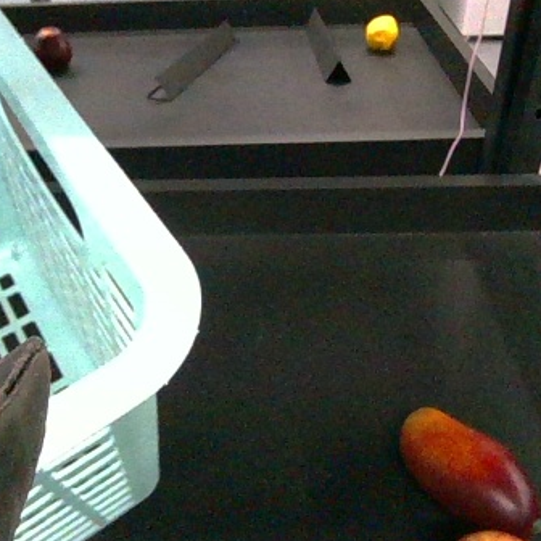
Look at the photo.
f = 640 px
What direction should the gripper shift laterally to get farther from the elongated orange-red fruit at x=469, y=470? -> left
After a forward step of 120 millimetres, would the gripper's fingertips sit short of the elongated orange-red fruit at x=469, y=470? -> yes
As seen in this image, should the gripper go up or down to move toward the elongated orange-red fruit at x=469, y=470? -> down
